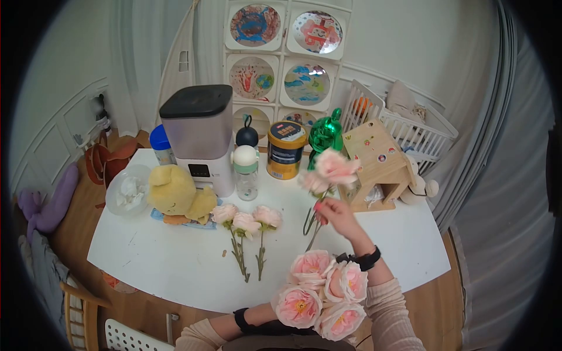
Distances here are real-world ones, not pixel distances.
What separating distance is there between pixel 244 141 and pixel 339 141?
30.2 centimetres

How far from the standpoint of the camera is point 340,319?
0.201m

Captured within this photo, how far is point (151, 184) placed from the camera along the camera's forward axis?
0.347 m

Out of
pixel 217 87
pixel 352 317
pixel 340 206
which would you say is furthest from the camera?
pixel 217 87

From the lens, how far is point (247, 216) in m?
0.472

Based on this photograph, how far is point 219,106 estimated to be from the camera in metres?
0.378

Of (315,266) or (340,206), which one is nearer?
(315,266)

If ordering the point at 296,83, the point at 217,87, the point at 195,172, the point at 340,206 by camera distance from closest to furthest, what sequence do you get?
1. the point at 340,206
2. the point at 217,87
3. the point at 195,172
4. the point at 296,83

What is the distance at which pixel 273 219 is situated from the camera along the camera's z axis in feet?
1.580

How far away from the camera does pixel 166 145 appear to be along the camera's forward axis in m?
0.462

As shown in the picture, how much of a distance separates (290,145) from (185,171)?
1.039ft

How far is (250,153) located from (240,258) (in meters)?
0.279

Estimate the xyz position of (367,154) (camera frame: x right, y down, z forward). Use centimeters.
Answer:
(25.7, -5.3, 52.2)

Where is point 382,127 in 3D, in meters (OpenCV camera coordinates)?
(0.327, -0.149, 0.533)

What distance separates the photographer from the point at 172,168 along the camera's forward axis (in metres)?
0.391

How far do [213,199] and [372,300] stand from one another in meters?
0.488

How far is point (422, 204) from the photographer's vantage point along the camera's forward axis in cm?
61.2

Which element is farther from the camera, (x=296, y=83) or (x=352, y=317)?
(x=296, y=83)

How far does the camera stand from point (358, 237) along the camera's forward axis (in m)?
0.335

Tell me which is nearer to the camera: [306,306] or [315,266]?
[306,306]

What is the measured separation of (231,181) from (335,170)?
36.3 centimetres

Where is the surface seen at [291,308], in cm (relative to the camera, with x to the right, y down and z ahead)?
(0.9, 21.3, 22.2)

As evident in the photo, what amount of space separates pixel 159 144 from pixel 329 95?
56.46 inches
